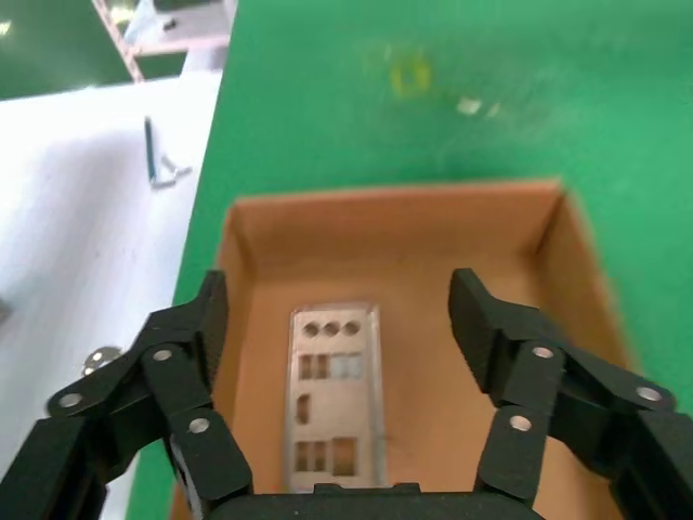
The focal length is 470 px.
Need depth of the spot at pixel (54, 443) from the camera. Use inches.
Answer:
3.2 in
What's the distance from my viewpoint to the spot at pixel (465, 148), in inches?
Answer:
13.8 in
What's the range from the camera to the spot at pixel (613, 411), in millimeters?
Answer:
104 mm
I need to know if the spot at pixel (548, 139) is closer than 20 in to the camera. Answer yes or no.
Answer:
yes
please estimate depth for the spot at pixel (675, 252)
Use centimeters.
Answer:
29.3 cm
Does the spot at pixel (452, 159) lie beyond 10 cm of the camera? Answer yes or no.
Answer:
yes
